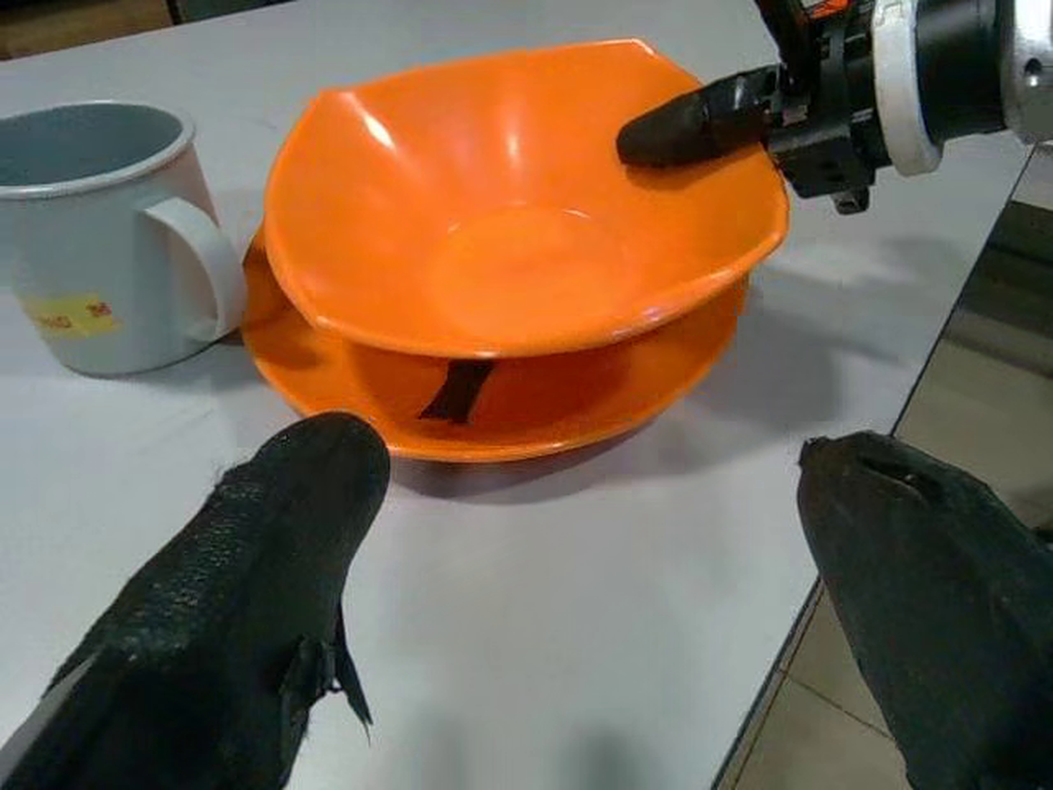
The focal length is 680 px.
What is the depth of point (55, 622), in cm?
19.9
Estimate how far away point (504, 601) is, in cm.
20.4
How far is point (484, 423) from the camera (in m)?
0.245
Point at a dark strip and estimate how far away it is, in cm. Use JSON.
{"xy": [456, 390], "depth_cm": 25.6}
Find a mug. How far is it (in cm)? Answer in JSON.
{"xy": [99, 231], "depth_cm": 22.8}
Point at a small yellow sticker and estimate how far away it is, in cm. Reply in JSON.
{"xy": [71, 311], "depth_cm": 24.9}
